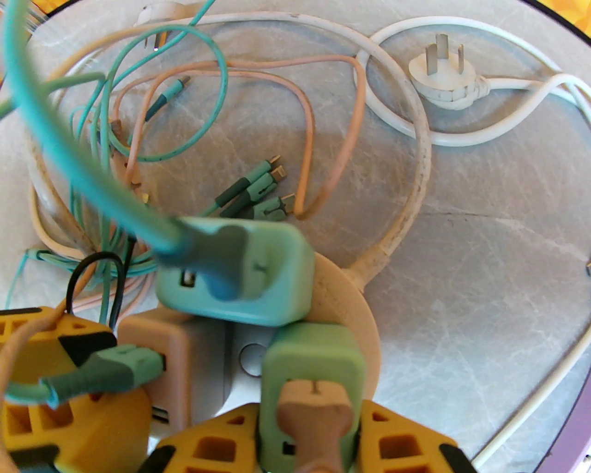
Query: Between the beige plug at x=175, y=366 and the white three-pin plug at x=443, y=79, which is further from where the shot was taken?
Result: The white three-pin plug.
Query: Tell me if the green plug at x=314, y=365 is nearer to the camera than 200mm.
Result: Yes.
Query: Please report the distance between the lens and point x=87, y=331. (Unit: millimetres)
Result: 83mm.
